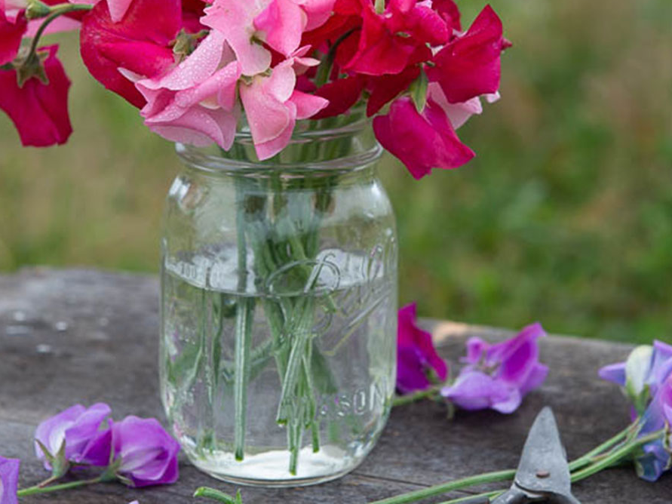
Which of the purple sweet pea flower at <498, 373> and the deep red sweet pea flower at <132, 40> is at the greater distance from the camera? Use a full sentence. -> When the purple sweet pea flower at <498, 373> and the deep red sweet pea flower at <132, 40> are compared by camera distance, the farther is the purple sweet pea flower.
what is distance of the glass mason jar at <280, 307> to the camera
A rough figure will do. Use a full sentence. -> The distance between the lens and the glass mason jar at <280, 307> is 27 inches.
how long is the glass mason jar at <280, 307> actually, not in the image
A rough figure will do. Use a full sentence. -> Judging from the image, the glass mason jar at <280, 307> is about 5 inches long.
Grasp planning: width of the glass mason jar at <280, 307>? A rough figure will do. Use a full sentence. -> To grasp the glass mason jar at <280, 307>, the gripper must open about 3 inches.
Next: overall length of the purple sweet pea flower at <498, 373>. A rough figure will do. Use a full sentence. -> Taking its longest dimension, the purple sweet pea flower at <498, 373> measures about 2 inches.
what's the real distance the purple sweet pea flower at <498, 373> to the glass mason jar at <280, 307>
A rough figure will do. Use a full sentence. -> In the real scene, the purple sweet pea flower at <498, 373> and the glass mason jar at <280, 307> are separated by 5 inches, point to point.
